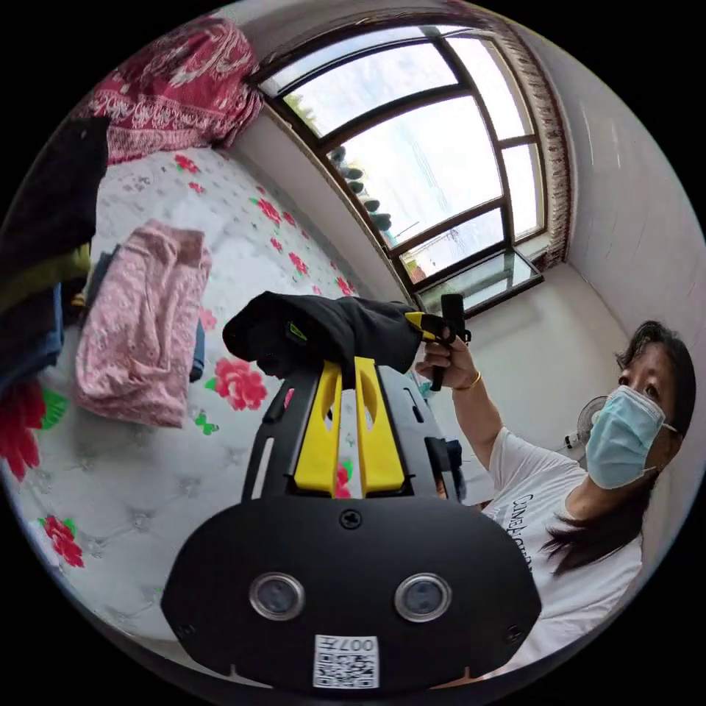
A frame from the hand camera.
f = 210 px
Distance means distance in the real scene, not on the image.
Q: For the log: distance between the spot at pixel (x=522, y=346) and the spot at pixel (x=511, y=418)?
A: They're about 63.4 cm apart.
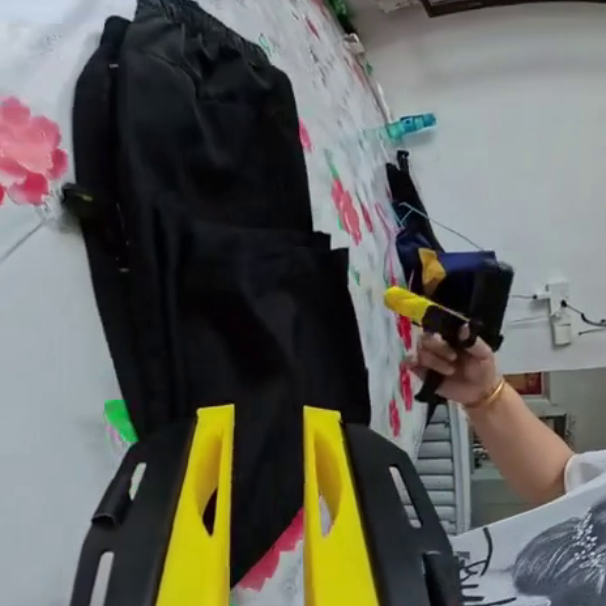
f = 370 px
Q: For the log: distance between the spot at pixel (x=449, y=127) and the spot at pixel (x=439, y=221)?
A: They're about 40.5 cm apart.
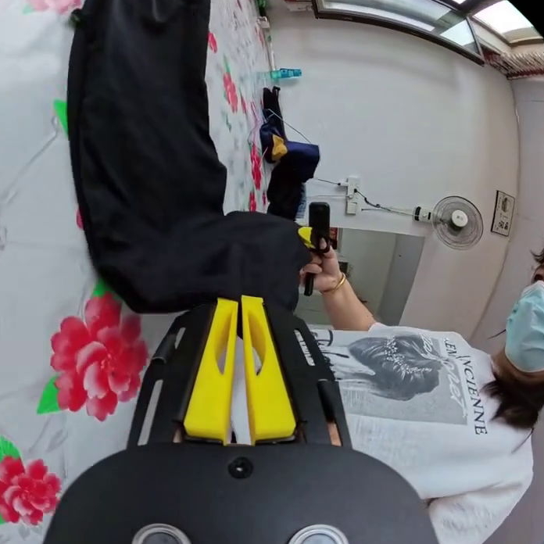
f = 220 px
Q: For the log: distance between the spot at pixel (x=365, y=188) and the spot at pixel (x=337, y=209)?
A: They're about 25.4 cm apart.
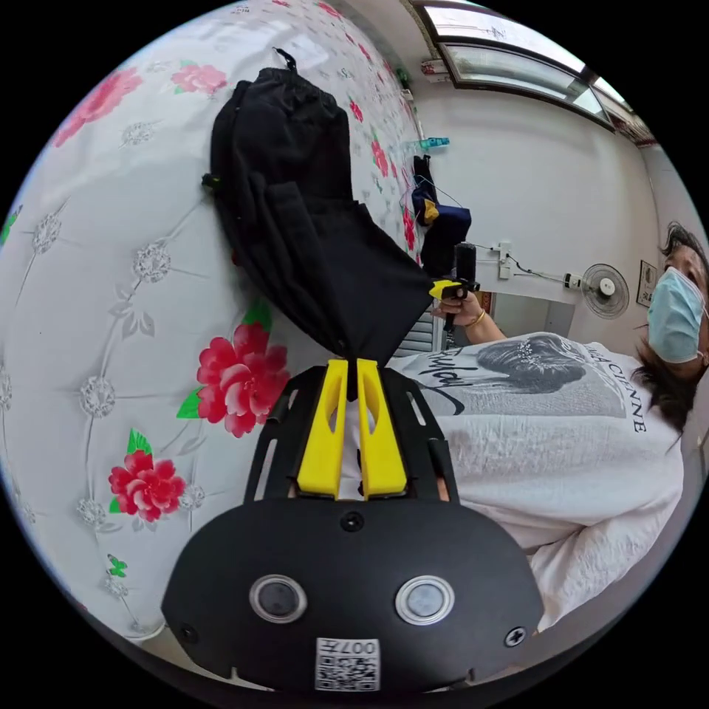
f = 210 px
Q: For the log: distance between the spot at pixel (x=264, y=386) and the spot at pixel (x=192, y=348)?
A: They're about 9.5 cm apart.
